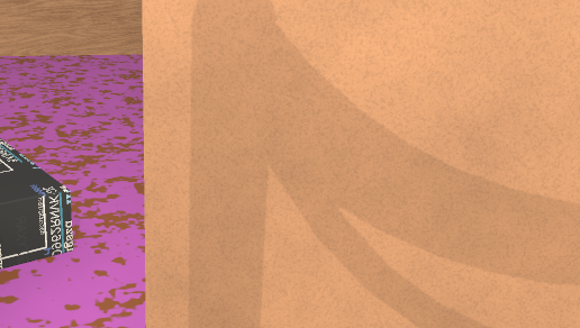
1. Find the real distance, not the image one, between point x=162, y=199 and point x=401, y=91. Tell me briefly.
Around 8 cm, point to point.
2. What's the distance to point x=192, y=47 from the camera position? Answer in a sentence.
The camera is 22 cm from point x=192, y=47.
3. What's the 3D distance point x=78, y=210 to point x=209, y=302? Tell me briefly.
Roughly 25 cm.
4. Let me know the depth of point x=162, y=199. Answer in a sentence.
The camera is 23 cm from point x=162, y=199.
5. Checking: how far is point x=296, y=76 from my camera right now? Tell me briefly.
Around 22 cm.
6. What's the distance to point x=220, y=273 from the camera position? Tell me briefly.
About 24 cm.
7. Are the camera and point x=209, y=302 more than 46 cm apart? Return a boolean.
False
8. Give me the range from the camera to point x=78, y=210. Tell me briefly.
47 cm from the camera.
